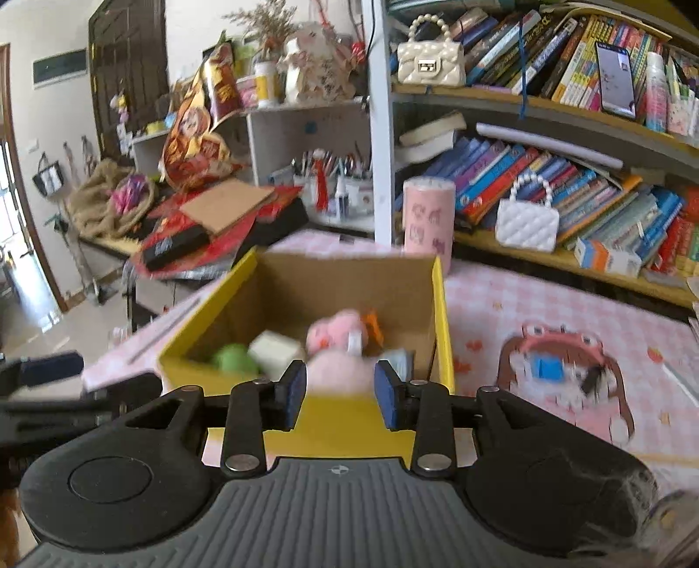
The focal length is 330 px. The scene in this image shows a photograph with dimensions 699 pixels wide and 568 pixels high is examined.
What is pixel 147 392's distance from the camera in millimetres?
140

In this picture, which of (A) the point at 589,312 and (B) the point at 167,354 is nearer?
(B) the point at 167,354

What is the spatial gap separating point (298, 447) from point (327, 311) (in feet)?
0.700

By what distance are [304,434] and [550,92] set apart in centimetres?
68.0

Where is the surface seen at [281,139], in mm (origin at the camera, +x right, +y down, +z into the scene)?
(-177, -466, 921)

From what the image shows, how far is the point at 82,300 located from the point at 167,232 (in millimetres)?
2046

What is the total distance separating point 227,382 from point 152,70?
1825mm

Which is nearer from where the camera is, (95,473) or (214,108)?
(95,473)

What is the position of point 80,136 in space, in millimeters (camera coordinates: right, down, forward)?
(-1960, -1169, 1677)

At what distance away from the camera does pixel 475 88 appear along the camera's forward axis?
1.521 feet

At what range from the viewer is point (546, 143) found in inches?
18.70

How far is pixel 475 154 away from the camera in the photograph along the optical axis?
23.25 inches

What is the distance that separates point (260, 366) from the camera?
1.060ft

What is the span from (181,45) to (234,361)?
5.073 feet

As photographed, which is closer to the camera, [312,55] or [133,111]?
[312,55]

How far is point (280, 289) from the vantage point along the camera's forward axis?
446mm

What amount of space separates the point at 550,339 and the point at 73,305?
2.865 m

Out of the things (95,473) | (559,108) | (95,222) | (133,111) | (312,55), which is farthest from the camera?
(133,111)

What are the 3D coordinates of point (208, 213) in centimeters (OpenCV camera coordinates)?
(-33.3, -19.6, 77.2)

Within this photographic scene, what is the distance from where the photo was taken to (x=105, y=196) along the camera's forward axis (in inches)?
37.96

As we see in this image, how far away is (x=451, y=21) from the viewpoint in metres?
0.435

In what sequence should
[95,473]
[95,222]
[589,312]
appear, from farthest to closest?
[95,222] > [589,312] > [95,473]

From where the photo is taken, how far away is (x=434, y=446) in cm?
6.1
